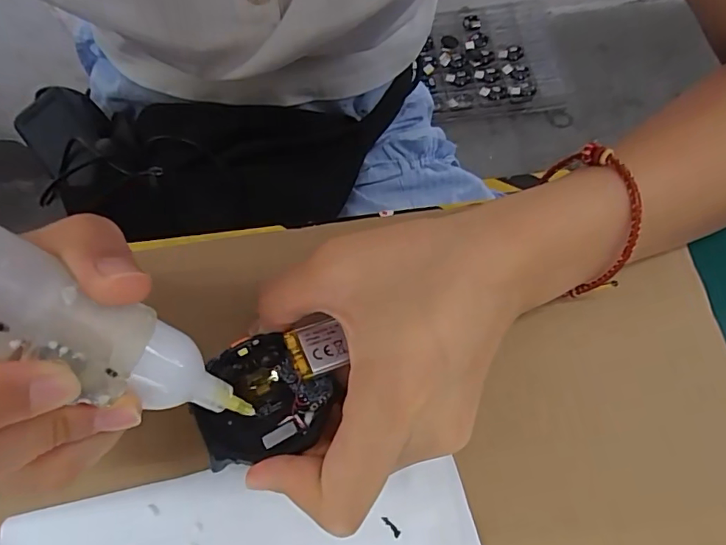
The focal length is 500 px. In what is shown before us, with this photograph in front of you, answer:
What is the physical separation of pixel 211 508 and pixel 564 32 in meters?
1.308

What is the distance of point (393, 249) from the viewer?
0.174 meters

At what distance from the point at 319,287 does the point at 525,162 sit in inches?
40.13

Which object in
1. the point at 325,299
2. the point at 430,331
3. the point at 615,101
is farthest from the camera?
the point at 615,101

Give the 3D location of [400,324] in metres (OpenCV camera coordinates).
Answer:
(0.012, 0.017, 0.160)

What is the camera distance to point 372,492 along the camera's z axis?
14.7 cm

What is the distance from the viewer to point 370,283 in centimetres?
17.0

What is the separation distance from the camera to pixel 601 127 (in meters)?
1.084

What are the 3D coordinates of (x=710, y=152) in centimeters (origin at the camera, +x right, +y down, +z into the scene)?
(15.5, -5.4, 22.2)

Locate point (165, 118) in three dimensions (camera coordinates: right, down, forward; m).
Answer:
(-0.158, -0.123, 0.398)

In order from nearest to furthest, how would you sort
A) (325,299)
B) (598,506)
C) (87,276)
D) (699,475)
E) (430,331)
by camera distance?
1. (87,276)
2. (430,331)
3. (325,299)
4. (699,475)
5. (598,506)

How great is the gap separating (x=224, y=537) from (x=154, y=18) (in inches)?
9.52

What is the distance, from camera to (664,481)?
0.225m

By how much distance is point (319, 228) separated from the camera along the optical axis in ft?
0.808

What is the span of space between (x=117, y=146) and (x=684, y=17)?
1358 millimetres

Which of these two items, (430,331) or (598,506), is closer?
(430,331)

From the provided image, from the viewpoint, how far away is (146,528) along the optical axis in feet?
0.633

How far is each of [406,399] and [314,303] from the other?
52 millimetres

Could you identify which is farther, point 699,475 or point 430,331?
point 699,475

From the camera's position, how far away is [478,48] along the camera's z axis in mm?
1166

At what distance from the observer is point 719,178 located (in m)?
0.223

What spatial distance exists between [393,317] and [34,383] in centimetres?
9.9

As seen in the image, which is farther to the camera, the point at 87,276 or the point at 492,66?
the point at 492,66
